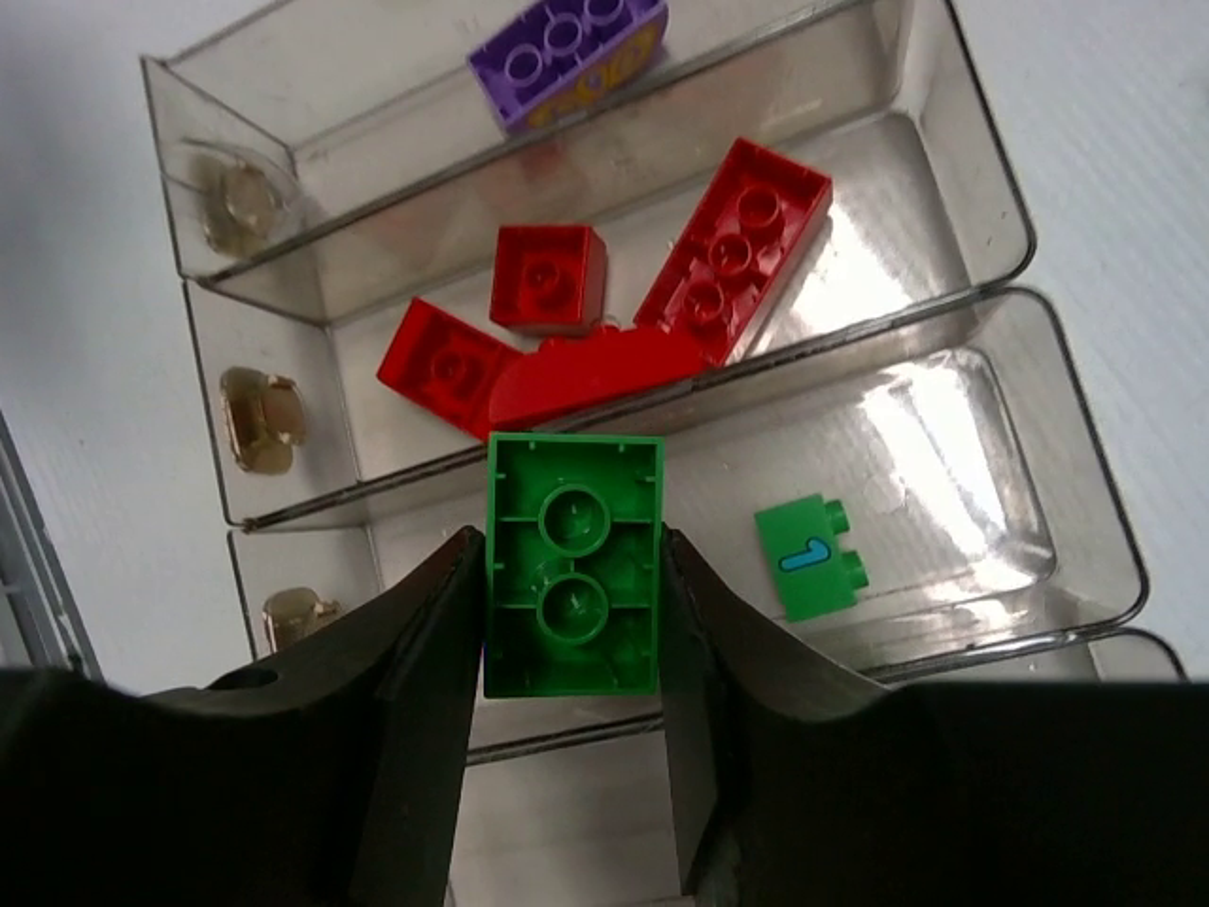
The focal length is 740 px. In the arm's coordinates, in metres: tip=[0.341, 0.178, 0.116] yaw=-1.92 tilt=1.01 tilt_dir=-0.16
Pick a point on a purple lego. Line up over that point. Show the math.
Purple lego: pixel (563, 51)
Spot straight below the gripper: (573, 546)
Offset right in the picture: about -0.029 m
Offset up in the picture: about 0.159 m
Picture right, in the arm's axes = (cos(yaw), sin(yaw)) = (cos(-1.92), sin(-1.92)) = (-0.342, -0.940)
Picture up, in the arm's axes = (-sin(yaw), cos(yaw)) = (0.940, -0.342)
Move = offset right * picture right + offset up * picture up = -0.029 * (-0.342, -0.940) + 0.159 * (0.940, -0.342) = (0.159, -0.027) m
Target = tip + move = (0.341, 0.178) + (0.159, -0.027) = (0.500, 0.151) m
Distance to move = sqrt(0.159^2 + (-0.027)^2) = 0.161 m
Lined up to begin with (within 0.02 m)? 0.161 >= 0.02, so no
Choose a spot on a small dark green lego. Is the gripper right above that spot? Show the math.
Small dark green lego: pixel (817, 577)
Spot straight below the gripper: (573, 546)
Offset right in the picture: about 0.048 m
Offset up in the picture: about -0.008 m
Picture right, in the arm's axes = (cos(yaw), sin(yaw)) = (cos(-1.92), sin(-1.92)) = (-0.342, -0.940)
Picture up, in the arm's axes = (-sin(yaw), cos(yaw)) = (0.940, -0.342)
Move = offset right * picture right + offset up * picture up = 0.048 * (-0.342, -0.940) + (-0.008) * (0.940, -0.342) = (-0.024, -0.042) m
Target = tip + move = (0.341, 0.178) + (-0.024, -0.042) = (0.317, 0.136) m
Distance to move = sqrt((-0.024)^2 + (-0.042)^2) = 0.048 m
Lined up (within 0.02 m)? 0.048 >= 0.02, so no
